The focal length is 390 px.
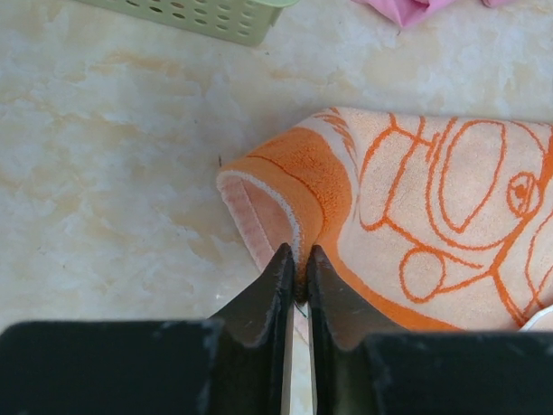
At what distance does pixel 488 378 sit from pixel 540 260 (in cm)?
38.3

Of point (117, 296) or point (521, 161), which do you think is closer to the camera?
point (117, 296)

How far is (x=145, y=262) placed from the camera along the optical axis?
0.286 metres

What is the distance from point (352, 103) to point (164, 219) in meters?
0.174

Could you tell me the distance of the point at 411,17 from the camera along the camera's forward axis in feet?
0.989

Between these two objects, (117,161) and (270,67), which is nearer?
(117,161)

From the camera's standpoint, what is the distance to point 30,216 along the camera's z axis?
0.273m

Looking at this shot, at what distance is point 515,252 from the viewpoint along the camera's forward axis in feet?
1.087

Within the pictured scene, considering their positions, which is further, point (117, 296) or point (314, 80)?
point (314, 80)

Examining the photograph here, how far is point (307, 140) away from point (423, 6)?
19.1cm

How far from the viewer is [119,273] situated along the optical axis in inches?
11.14

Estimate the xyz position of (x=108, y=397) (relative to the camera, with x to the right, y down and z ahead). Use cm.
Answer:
(-1.3, 1.5, 3.1)

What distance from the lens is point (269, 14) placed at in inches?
9.24

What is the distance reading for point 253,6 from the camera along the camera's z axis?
22.9cm

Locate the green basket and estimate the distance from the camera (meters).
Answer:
(182, 7), 0.253 meters

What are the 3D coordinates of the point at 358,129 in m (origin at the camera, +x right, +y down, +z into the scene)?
(0.062, -0.059, 0.293)

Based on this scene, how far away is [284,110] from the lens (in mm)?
305
